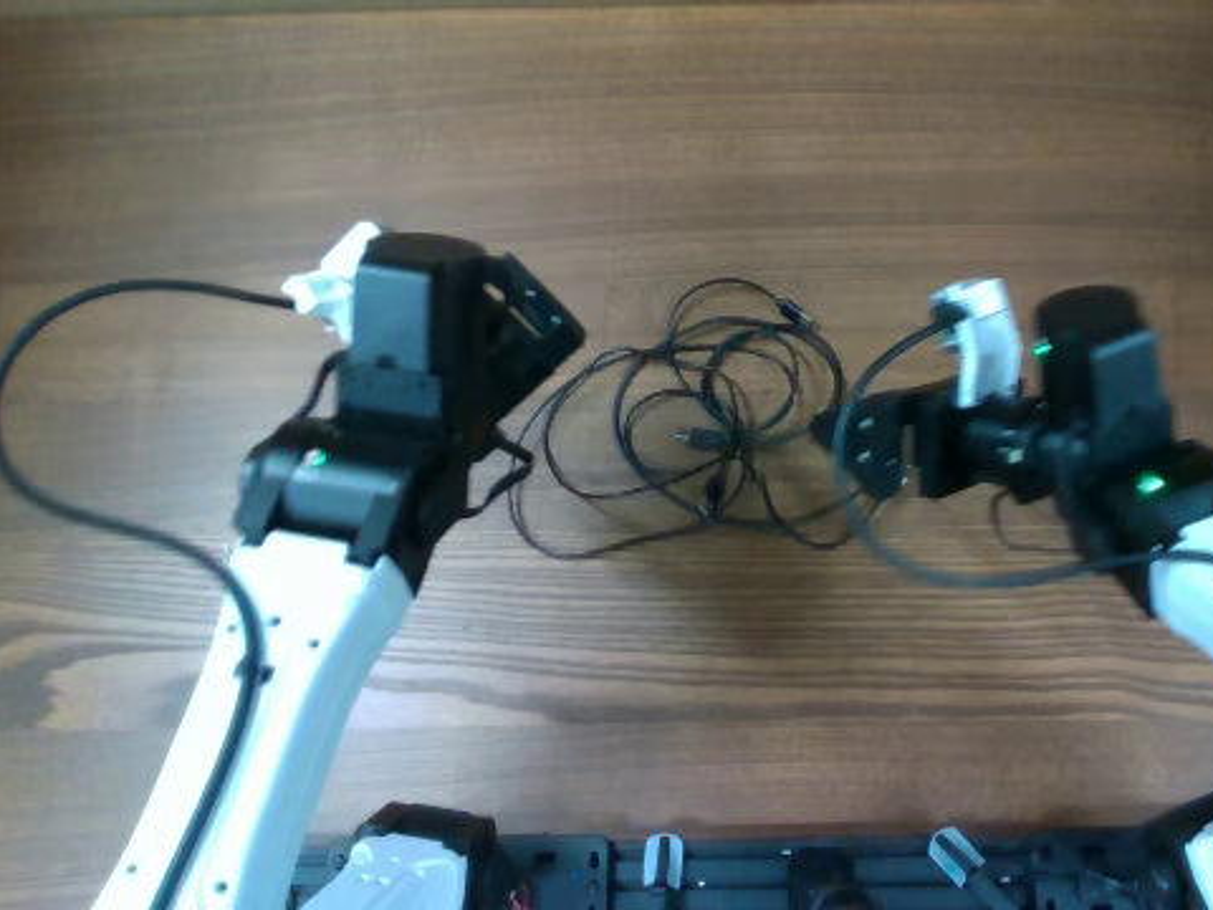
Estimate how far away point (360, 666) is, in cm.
48.7
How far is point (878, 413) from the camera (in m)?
0.696
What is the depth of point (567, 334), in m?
0.680
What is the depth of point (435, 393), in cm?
53.6
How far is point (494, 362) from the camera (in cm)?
65.7
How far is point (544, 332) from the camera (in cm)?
67.8
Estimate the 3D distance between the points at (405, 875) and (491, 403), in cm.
26.3
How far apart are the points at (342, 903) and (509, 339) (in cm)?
31.0
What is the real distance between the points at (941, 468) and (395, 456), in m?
0.336
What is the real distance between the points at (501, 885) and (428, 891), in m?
0.101
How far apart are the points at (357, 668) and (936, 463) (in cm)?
35.8
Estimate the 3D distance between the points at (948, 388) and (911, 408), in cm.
3.0
